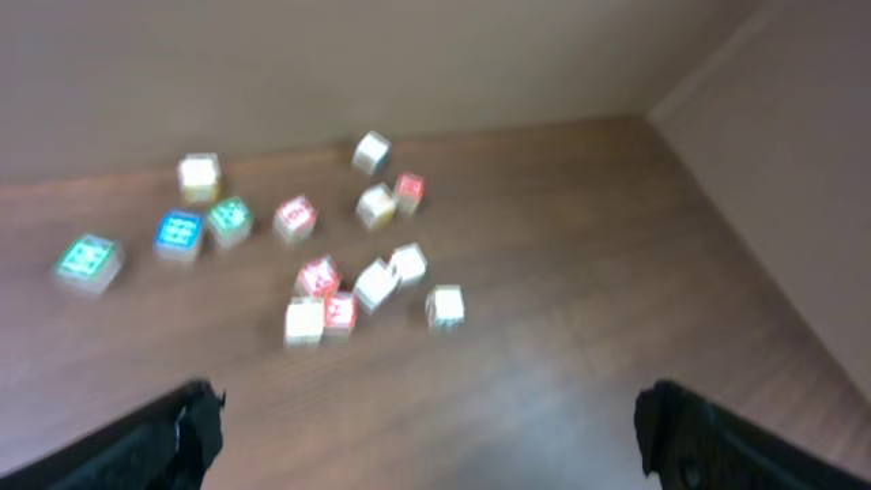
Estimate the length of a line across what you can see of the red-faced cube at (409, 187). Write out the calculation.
Physical size ≈ 4.5 cm
Endpoints: (402, 211), (414, 175)
Size in the image = √((414 - 402)² + (211 - 175)²) = 38 px
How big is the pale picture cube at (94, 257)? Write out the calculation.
Physical size ≈ 4.7 cm
Endpoints: (72, 287), (109, 239)
Size in the image = √((109 - 72)² + (287 - 239)²) = 61 px
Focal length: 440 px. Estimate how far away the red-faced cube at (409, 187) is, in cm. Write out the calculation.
Distance = focal length × physical size / size in the image = 440 × 4.5 / 38 = 52.1 cm
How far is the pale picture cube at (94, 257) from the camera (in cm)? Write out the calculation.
Distance = focal length × physical size / size in the image = 440 × 4.7 / 61 = 33.9 cm
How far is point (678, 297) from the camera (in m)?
0.637
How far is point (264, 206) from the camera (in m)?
0.473
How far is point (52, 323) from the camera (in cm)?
35.2
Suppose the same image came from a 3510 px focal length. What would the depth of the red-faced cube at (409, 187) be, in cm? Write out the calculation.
Distance = focal length × physical size / size in the image = 3510 × 4.5 / 38 = 415.7 cm
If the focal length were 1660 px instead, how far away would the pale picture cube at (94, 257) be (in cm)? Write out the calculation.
Distance = focal length × physical size / size in the image = 1660 × 4.7 / 61 = 127.9 cm
